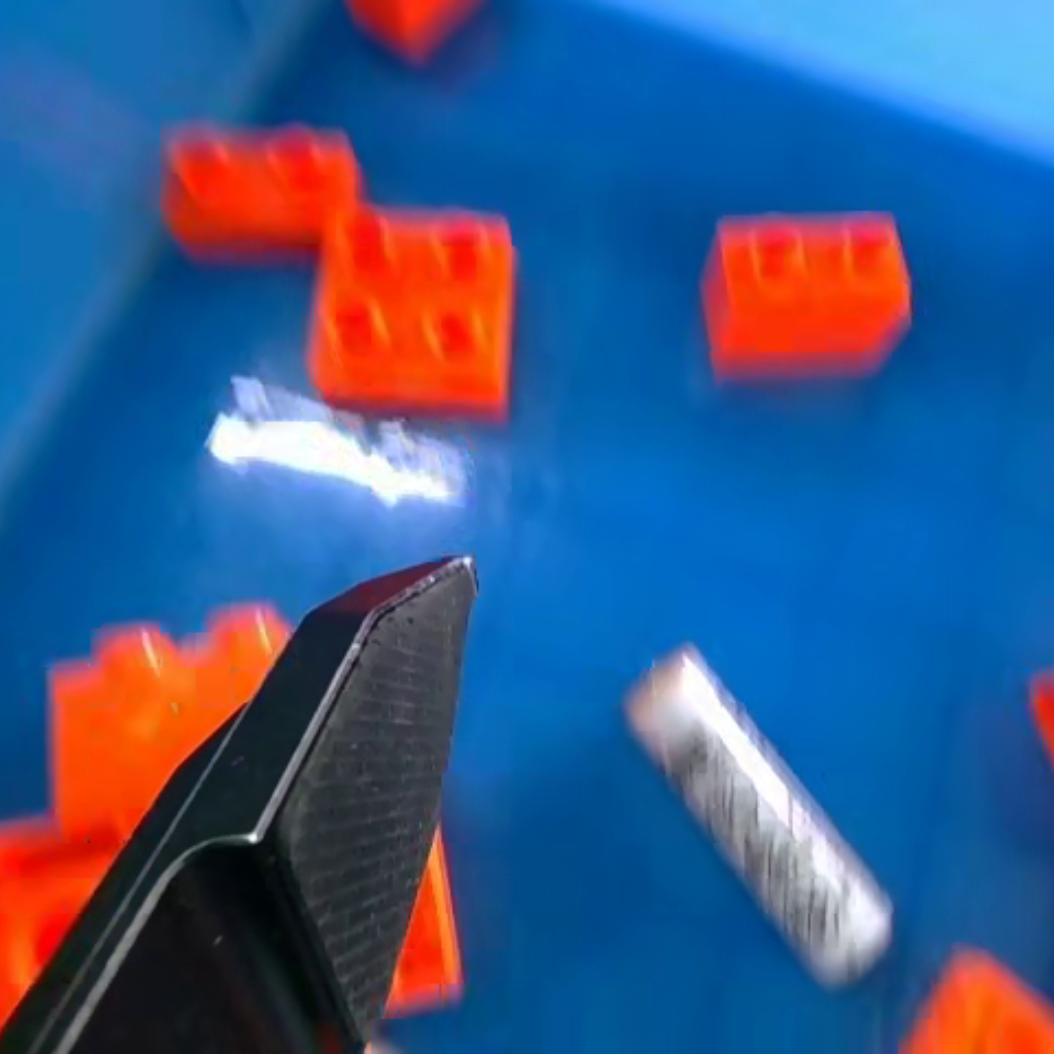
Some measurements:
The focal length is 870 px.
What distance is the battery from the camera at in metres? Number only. 0.140
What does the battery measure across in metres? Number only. 0.017
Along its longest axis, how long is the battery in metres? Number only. 0.059
